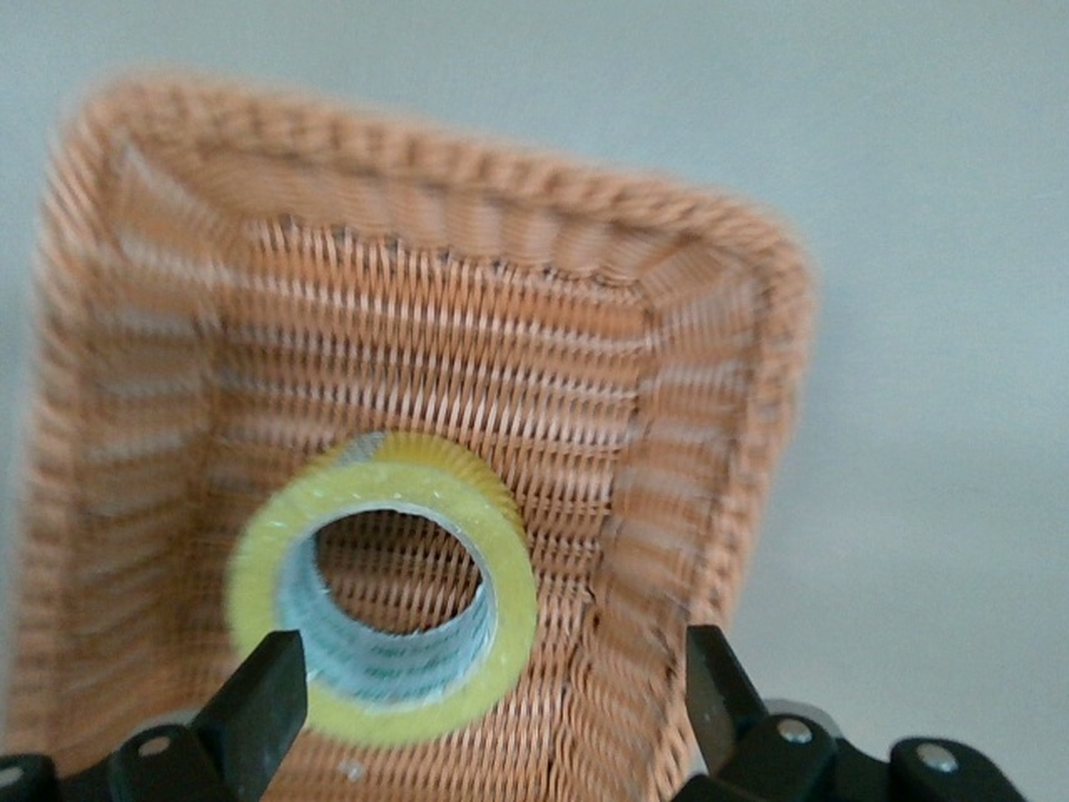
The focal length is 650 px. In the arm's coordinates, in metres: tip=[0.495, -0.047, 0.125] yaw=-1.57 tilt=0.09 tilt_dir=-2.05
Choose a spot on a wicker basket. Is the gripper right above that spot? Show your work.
Wicker basket: at (279, 274)
Where the gripper would land: (491, 555)
Error right in the image: about -0.077 m
Error up in the image: about 0.095 m
Image right, in the arm's axes = (cos(yaw), sin(yaw)) = (cos(-1.57), sin(-1.57)) = (0.001, -1.000)
Image up, in the arm's axes = (-sin(yaw), cos(yaw)) = (1.000, 0.001)
Move = error right * image right + error up * image up = -0.077 * (0.001, -1.000) + 0.095 * (1.000, 0.001) = (0.095, 0.077) m
Goal = tip + move = (0.495, -0.047) + (0.095, 0.077) = (0.590, 0.030) m
Length of the move = sqrt(0.095^2 + 0.077^2) = 0.122 m
Lined up (within 0.02 m)? 0.122 >= 0.02, so no
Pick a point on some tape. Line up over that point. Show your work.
Tape: at (385, 689)
Where the gripper would land: (491, 555)
Error right in the image: about -0.040 m
Error up in the image: about -0.058 m
Image right, in the arm's axes = (cos(yaw), sin(yaw)) = (cos(-1.57), sin(-1.57)) = (0.001, -1.000)
Image up, in the arm's axes = (-sin(yaw), cos(yaw)) = (1.000, 0.001)
Move = error right * image right + error up * image up = -0.040 * (0.001, -1.000) + (-0.058) * (1.000, 0.001) = (-0.058, 0.040) m
Goal = tip + move = (0.495, -0.047) + (-0.058, 0.040) = (0.437, -0.007) m
Length of the move = sqrt((-0.058)^2 + 0.040^2) = 0.070 m
Already lined up (within 0.02 m)? 0.070 >= 0.02, so no
